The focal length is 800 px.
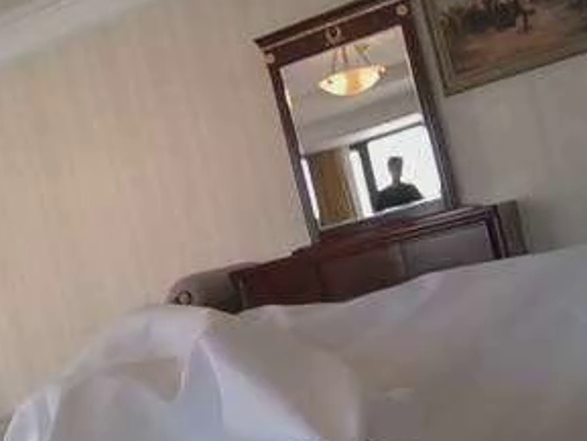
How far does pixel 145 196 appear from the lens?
163.15 inches

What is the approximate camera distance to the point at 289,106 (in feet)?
12.285

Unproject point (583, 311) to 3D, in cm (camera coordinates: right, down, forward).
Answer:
(19.6, 6.2, 52.9)

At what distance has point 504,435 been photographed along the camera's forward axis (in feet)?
1.565

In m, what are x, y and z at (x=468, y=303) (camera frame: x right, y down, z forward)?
(0.125, 0.060, 0.563)

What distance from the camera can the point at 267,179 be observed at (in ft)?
12.692

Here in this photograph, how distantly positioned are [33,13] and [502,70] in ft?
8.115

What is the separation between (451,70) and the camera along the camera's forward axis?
11.418 ft

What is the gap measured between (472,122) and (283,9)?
1.039 metres

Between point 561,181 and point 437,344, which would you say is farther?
point 561,181

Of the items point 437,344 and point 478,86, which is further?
point 478,86

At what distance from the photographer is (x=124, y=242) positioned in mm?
4213

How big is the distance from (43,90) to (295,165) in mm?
1547

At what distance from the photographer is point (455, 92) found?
11.426ft

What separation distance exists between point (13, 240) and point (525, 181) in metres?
2.805

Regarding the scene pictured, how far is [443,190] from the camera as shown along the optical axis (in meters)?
3.476

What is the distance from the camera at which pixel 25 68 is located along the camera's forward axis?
4388 mm

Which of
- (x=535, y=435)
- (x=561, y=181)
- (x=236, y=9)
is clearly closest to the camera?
(x=535, y=435)

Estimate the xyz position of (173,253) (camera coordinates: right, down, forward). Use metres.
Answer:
(-0.612, 0.171, 4.100)

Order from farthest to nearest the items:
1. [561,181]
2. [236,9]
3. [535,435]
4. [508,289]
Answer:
[236,9]
[561,181]
[508,289]
[535,435]

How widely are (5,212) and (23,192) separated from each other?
177mm

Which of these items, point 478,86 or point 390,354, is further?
point 478,86

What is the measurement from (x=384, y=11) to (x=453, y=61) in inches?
14.79
